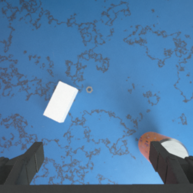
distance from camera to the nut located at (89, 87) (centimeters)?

41 centimeters.

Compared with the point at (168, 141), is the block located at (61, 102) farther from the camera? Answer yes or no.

Yes.

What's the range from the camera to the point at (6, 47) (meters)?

0.45 meters.

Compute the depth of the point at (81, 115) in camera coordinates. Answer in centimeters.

40 centimeters.

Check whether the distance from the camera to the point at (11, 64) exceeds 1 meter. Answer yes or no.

No.

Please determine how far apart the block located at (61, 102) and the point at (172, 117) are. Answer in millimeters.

290 millimeters.

